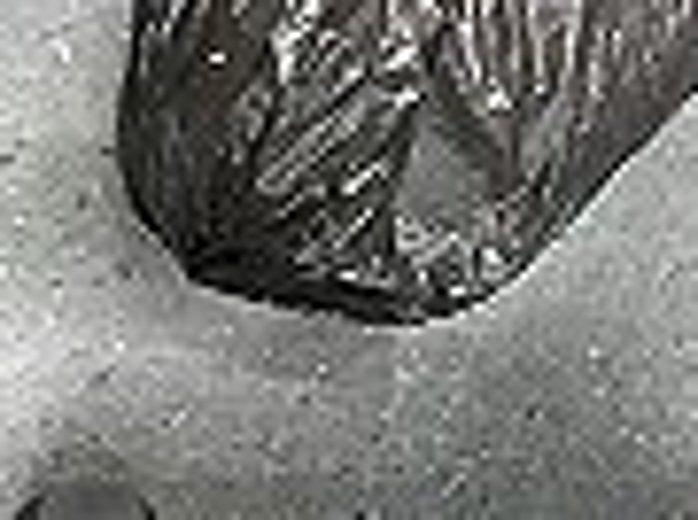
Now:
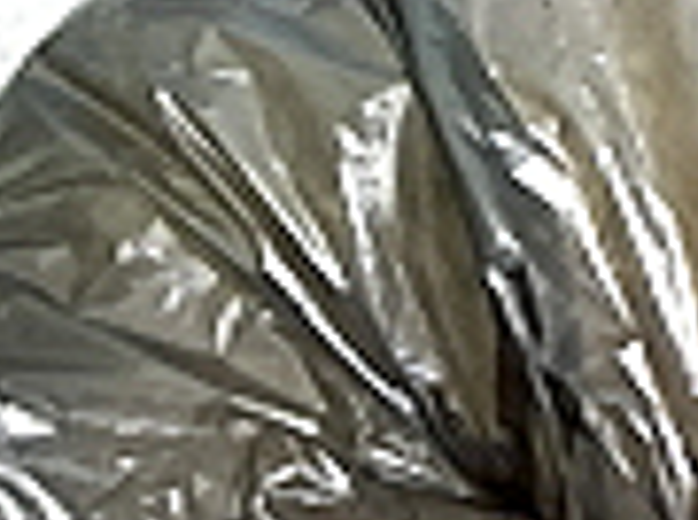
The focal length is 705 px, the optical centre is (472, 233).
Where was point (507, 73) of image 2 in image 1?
out of view
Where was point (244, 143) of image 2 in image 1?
out of view
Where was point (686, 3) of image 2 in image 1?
out of view
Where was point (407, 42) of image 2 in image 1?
out of view
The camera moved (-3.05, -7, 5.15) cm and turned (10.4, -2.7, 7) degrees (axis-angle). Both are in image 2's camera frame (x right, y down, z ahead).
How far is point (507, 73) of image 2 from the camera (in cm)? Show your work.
In image 1: out of view, so can't triangulate
Depth ≈ 11.6 cm
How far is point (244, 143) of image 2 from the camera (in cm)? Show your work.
In image 1: out of view, so can't triangulate
Depth ≈ 12.4 cm
